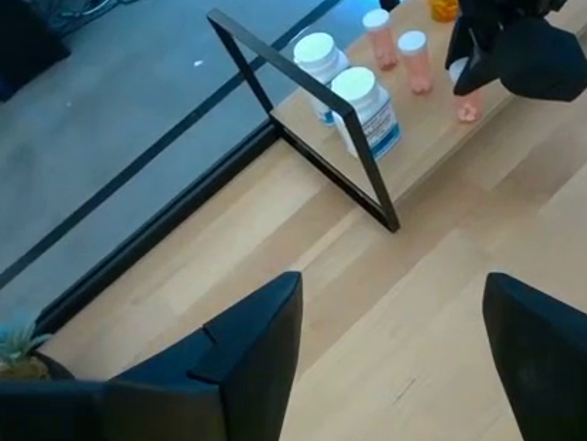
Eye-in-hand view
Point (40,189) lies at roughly 85in from the camera.
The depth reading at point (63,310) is 22in.
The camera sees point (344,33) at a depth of 75in.
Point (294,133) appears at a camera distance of 20in.
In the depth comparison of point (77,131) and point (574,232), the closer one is point (574,232).
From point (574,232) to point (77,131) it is 91in.
